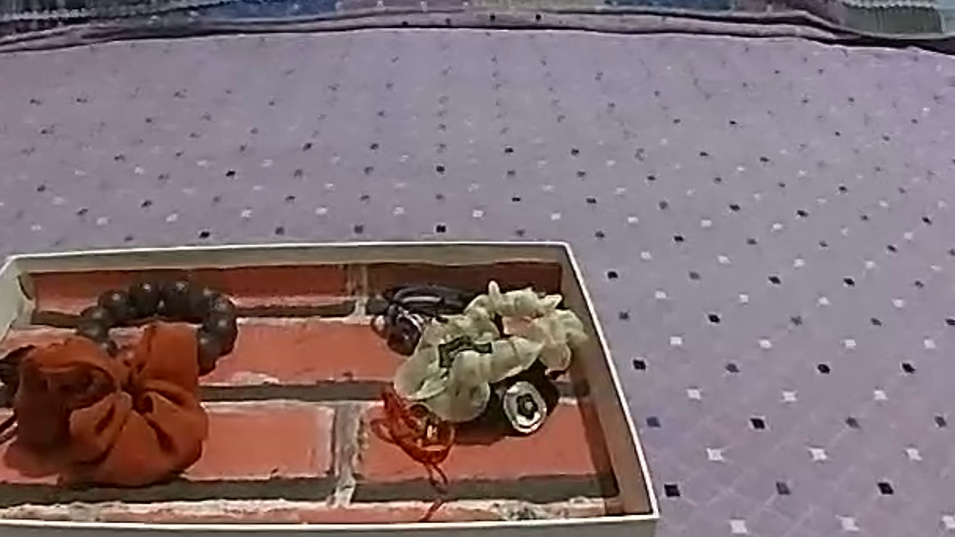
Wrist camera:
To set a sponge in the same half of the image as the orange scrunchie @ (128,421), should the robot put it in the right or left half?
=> Left
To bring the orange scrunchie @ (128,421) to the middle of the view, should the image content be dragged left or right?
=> Right
